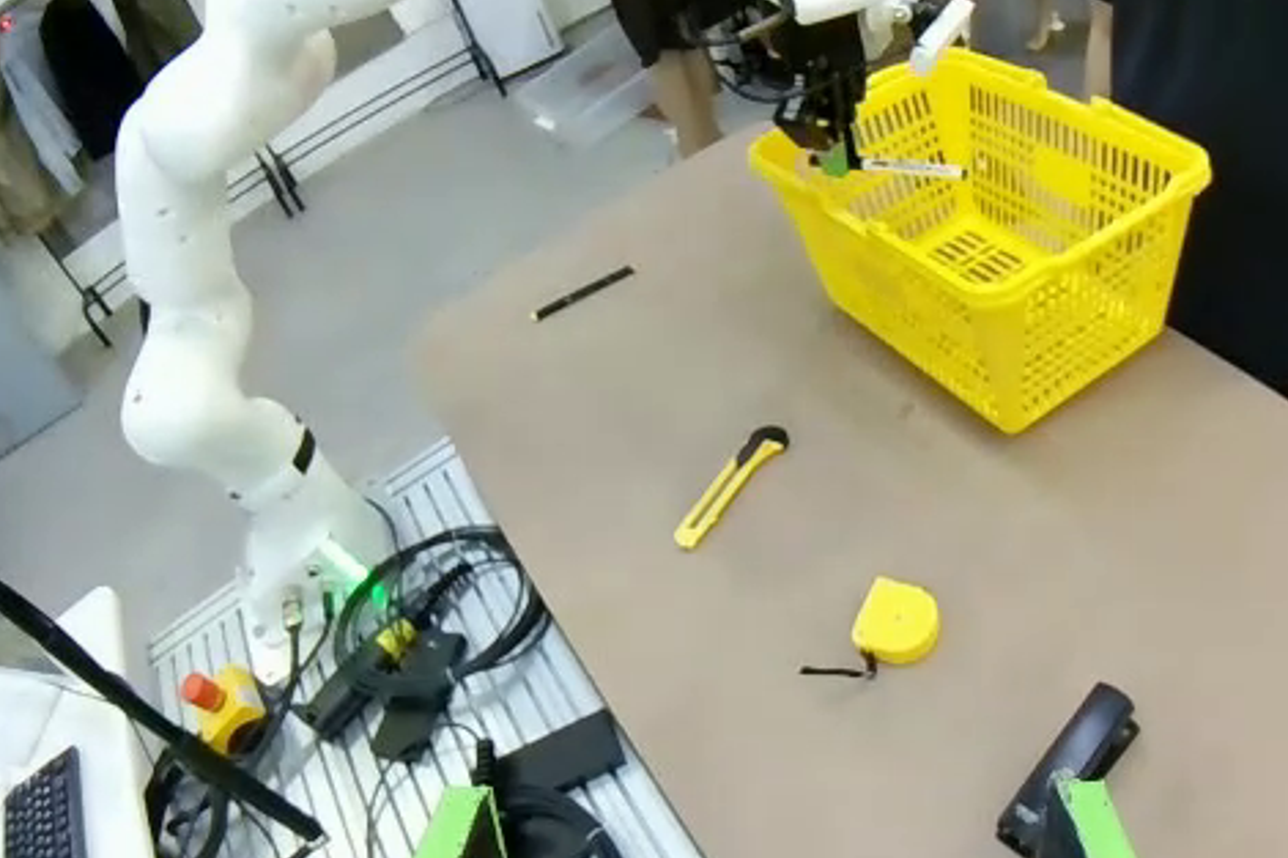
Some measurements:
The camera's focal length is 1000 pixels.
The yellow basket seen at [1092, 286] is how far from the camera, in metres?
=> I'd say 0.717 m.
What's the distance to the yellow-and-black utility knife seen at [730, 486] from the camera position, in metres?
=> Maybe 0.860 m.
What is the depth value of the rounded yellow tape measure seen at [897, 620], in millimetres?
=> 709 mm or so.
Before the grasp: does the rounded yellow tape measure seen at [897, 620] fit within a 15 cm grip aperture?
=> yep
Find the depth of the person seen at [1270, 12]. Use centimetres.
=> Looks like 71.2 cm.
